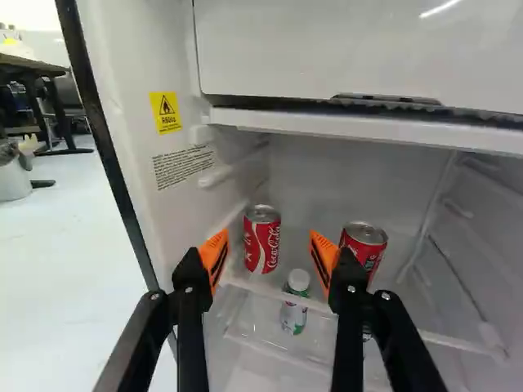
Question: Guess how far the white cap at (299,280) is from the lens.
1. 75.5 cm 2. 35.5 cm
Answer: 2

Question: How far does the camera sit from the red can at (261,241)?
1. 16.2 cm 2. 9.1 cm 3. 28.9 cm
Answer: 3

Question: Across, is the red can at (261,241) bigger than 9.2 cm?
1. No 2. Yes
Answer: 1

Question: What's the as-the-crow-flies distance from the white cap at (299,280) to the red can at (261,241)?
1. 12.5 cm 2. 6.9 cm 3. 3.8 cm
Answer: 1

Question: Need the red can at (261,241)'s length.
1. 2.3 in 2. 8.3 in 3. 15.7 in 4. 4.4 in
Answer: 4

